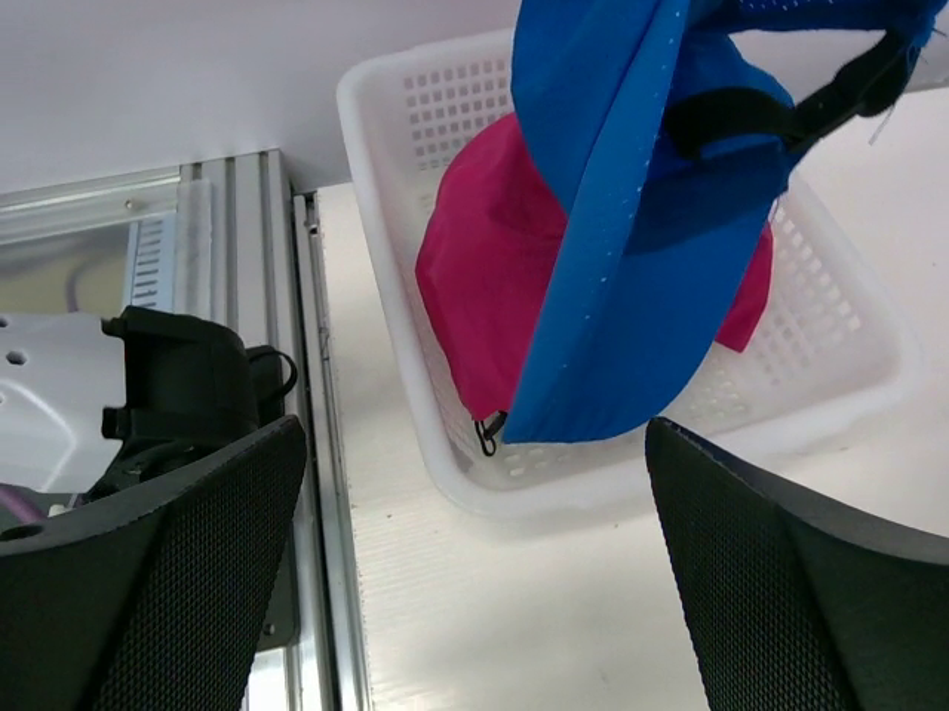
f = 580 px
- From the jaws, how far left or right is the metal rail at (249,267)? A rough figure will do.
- Left: 183 millimetres.
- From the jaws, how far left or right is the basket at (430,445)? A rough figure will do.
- Left: 23 millimetres.
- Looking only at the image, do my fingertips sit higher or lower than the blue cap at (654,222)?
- Lower.
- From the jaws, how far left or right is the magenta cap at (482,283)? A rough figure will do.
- Right: 2 millimetres.
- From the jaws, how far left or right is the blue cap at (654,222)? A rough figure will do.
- Right: 74 millimetres.
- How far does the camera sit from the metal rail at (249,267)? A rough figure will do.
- 461 millimetres.
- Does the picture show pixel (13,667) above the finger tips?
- No.
